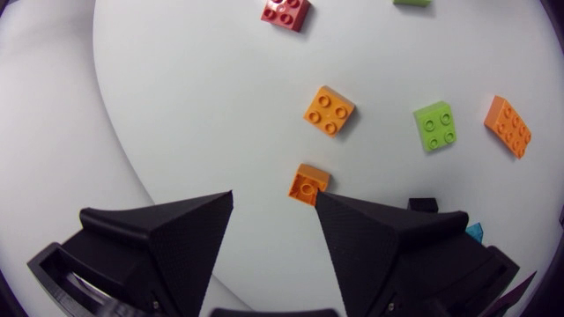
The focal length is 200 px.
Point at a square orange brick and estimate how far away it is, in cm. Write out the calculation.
Pixel: (330, 110)
Endpoints: (313, 100), (345, 122)
Apparent size = sqrt((345 - 313)**2 + (122 - 100)**2) = 39 px
Physical size ~ 3.1 cm
Distance = focal length * physical size / apparent size = 200 * 3.1 / 39 = 15.9 cm
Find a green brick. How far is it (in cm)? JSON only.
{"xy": [434, 117], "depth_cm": 11.5}
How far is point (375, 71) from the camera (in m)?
0.142
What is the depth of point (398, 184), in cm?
16.5
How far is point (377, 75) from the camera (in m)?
0.142
